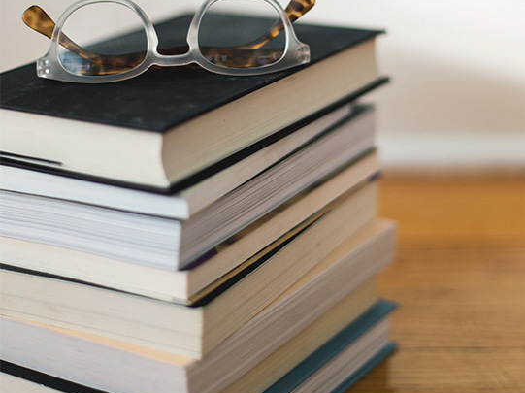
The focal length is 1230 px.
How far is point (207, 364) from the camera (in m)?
0.593
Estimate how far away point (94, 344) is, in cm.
60.2
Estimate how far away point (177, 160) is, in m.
0.573
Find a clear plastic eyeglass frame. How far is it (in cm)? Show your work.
Pixel: (162, 59)
Opposite edges: (49, 48), (296, 36)
Apparent size = sqrt((296 - 49)**2 + (48 - 36)**2) = 247 px
Real size ~ 12.7 cm
Depth = focal length * real size / apparent size = 1230 * 12.7 / 247 = 63.2 cm
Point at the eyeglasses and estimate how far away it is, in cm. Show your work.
Pixel: (145, 48)
Opposite edges: (31, 27), (293, 33)
Apparent size = sqrt((293 - 31)**2 + (33 - 27)**2) = 262 px
Real size ~ 13.7 cm
Depth = focal length * real size / apparent size = 1230 * 13.7 / 262 = 64.3 cm
